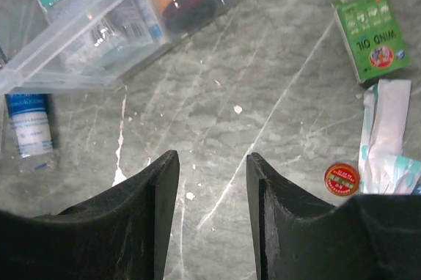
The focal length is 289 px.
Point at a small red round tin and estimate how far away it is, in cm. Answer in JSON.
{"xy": [342, 178], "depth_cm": 22.4}
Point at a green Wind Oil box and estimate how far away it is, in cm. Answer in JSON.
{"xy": [371, 31], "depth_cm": 19.8}
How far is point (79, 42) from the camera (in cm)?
21.8
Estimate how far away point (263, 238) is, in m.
0.11
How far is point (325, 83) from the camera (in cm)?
23.0
